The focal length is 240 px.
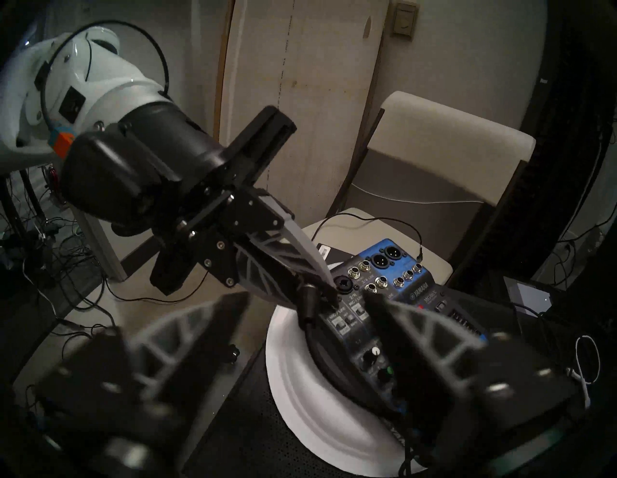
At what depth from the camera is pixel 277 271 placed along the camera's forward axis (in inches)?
5.80

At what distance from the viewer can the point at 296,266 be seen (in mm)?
143

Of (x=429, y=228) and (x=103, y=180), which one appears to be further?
(x=429, y=228)

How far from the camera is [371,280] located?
24.6cm

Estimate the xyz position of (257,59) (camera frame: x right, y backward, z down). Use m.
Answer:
(-0.185, -0.833, -0.673)

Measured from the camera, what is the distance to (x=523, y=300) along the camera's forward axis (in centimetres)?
72.8

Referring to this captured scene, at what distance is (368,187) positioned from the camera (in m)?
1.111

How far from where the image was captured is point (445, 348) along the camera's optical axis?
0.212 ft

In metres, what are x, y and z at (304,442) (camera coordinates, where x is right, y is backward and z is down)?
(0.000, -0.178, 0.183)

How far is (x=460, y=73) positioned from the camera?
0.729m

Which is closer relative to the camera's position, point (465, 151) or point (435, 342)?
point (435, 342)

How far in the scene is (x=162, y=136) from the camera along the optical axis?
0.123 metres

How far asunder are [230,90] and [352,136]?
0.542 metres

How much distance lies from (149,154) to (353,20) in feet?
2.996

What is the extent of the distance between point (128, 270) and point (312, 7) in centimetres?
134.8

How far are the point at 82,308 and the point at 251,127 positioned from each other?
1.271m

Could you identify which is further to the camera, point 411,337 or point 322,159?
point 322,159
